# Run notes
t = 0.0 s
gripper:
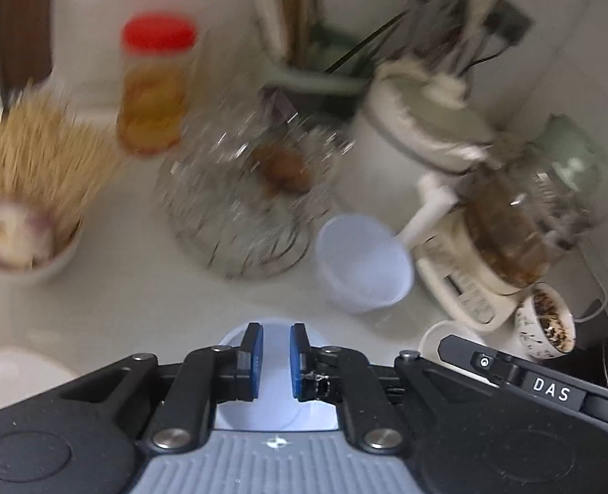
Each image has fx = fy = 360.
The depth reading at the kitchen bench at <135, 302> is 0.31 m.
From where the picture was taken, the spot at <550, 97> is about 0.76 m away.
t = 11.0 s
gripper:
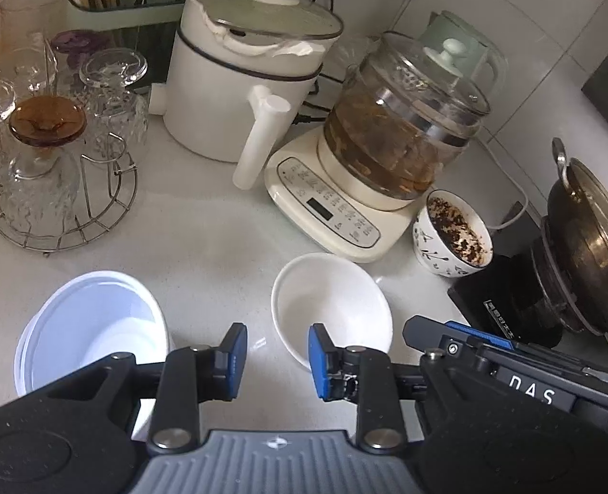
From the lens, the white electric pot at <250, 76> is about 0.31 m away.
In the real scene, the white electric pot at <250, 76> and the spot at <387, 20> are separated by 0.70 m, point to point.
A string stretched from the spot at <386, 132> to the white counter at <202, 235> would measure 0.21 m.
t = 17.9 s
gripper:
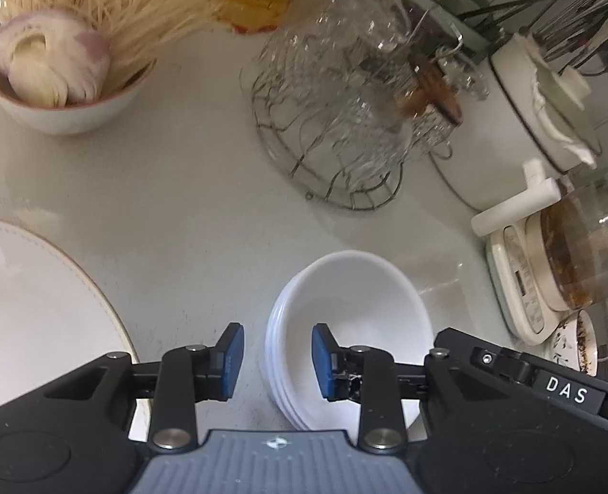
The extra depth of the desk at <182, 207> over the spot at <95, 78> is 0.09 m.
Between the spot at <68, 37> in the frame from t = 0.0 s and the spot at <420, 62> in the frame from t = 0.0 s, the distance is 0.50 m.
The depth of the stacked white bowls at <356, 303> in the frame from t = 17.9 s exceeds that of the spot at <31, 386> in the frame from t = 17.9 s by 0.07 m.
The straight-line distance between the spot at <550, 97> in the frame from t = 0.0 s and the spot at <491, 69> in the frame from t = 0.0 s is 0.26 m.
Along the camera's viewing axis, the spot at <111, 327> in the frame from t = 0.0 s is 0.29 m out.
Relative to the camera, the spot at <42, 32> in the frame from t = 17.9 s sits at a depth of 0.12 m.
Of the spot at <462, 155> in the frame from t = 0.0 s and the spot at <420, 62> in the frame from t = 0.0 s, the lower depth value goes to the spot at <462, 155> in the frame from t = 0.0 s.
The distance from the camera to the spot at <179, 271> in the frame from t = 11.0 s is 0.32 m.
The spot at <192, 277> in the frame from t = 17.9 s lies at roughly 0.22 m from the camera.
